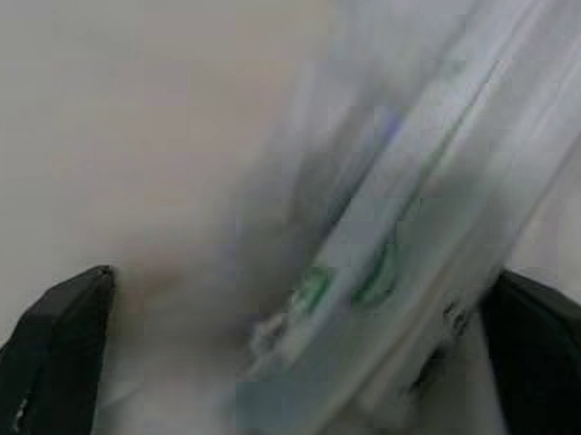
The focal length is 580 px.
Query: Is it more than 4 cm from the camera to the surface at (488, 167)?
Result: yep
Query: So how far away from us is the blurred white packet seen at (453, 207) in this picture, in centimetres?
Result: roughly 8.7 cm
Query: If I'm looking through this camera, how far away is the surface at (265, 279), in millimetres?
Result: roughly 94 mm
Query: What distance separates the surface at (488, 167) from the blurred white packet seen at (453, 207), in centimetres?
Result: roughly 0.8 cm
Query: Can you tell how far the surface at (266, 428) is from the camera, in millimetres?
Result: roughly 85 mm
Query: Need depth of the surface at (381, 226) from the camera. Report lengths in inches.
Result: roughly 3.4 in
